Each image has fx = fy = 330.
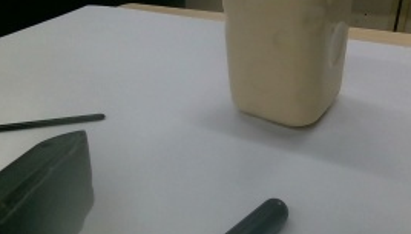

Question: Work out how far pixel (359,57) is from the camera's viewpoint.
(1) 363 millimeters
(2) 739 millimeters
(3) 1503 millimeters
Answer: 1

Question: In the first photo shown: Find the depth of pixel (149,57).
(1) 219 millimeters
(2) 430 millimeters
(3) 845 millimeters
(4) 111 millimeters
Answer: 2

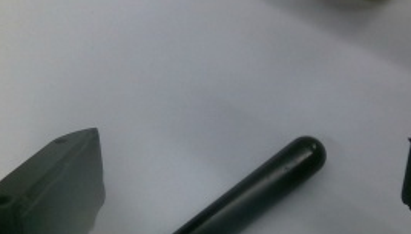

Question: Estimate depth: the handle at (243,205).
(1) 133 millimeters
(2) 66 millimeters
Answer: 1

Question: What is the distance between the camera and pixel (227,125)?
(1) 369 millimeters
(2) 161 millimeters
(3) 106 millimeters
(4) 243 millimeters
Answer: 2

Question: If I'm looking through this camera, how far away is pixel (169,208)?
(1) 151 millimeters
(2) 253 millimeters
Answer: 1

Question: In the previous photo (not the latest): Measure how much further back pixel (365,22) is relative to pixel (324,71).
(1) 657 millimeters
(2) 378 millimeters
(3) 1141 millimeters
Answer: 3

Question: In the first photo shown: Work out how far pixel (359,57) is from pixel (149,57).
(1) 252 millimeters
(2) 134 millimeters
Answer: 1

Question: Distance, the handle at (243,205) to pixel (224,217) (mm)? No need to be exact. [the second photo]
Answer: 9 millimeters.

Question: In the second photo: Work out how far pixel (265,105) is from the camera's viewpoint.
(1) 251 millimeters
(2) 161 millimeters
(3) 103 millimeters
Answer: 2

